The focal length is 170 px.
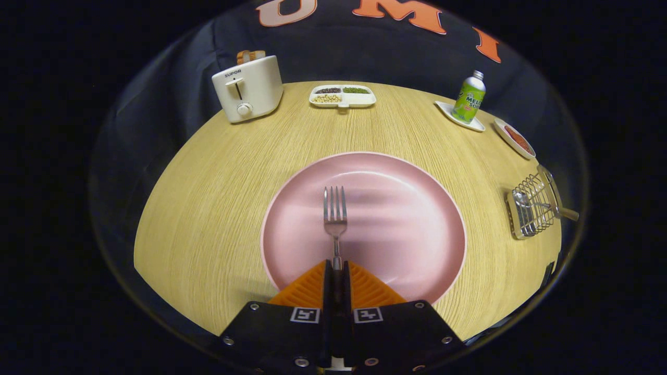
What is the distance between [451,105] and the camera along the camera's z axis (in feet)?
1.247

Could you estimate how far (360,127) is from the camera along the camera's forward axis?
300 mm

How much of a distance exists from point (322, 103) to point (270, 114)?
12.6cm

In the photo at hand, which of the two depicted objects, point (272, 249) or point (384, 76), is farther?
point (384, 76)

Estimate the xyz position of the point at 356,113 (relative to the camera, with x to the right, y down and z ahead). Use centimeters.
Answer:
(4.2, -20.3, 33.1)

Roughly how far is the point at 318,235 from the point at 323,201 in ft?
0.148

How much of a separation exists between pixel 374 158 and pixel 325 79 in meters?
0.603

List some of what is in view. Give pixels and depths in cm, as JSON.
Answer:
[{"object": "round pale wooden table", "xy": [219, 208], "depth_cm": 20.5}, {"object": "fork", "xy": [335, 213], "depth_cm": 18.7}]

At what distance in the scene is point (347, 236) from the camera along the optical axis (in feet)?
0.581

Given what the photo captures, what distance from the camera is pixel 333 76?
0.530m

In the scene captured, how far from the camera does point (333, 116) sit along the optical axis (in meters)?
0.323

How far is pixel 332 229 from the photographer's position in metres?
0.173

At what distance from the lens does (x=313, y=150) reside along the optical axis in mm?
265

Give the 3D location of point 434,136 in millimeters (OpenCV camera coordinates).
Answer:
(198, -137, 289)

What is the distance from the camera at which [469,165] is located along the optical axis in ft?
0.803

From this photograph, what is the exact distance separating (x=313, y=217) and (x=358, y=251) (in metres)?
0.065

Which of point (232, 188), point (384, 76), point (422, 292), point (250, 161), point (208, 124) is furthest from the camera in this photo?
point (384, 76)

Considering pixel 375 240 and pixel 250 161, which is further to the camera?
pixel 250 161
